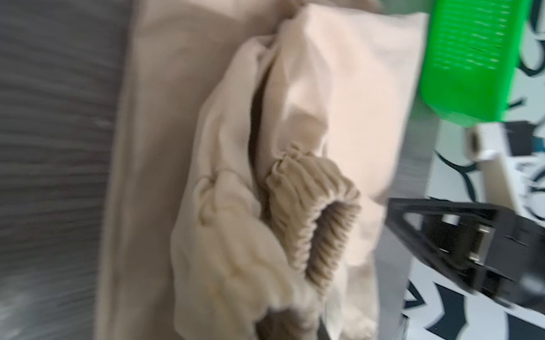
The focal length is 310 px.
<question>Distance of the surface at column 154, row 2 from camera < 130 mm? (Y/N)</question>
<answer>Y</answer>
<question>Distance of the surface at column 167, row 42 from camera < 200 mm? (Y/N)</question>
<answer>Y</answer>
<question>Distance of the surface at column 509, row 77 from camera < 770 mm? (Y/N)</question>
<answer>Y</answer>
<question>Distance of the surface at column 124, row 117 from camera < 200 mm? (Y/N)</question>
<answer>Y</answer>
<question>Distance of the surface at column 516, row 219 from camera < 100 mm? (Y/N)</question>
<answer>N</answer>
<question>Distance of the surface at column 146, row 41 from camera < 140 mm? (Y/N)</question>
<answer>Y</answer>
